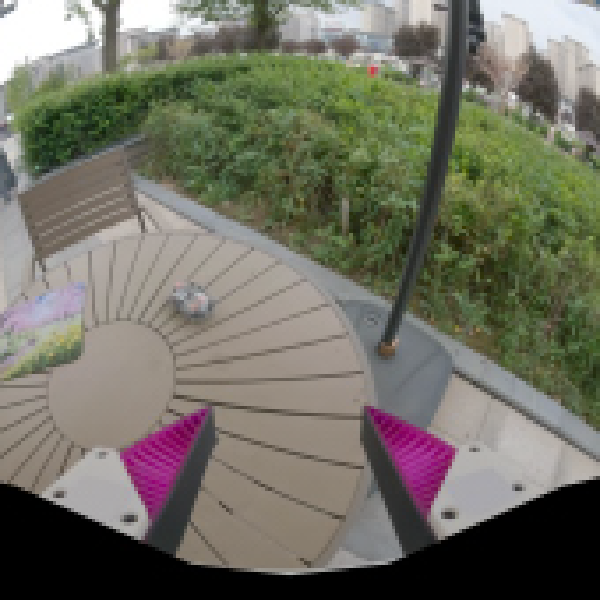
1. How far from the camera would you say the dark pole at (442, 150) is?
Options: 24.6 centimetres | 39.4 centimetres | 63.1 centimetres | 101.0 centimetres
63.1 centimetres
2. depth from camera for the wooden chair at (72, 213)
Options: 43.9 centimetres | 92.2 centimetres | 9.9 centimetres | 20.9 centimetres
92.2 centimetres
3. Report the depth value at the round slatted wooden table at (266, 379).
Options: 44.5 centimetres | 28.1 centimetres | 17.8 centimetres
44.5 centimetres
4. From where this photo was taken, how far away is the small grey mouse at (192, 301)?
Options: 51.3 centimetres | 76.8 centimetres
51.3 centimetres
